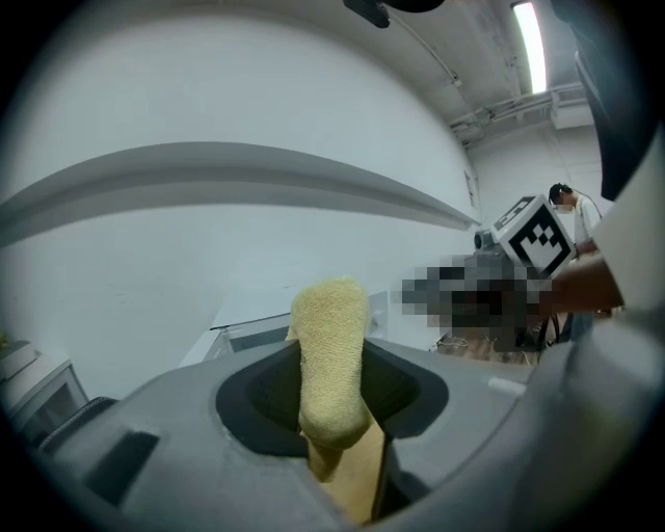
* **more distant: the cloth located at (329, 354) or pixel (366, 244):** pixel (366, 244)
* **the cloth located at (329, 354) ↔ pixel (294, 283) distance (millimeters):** 575
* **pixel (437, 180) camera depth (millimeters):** 1099
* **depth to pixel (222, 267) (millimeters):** 503
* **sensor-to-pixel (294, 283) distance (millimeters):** 645
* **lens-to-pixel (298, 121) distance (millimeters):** 476
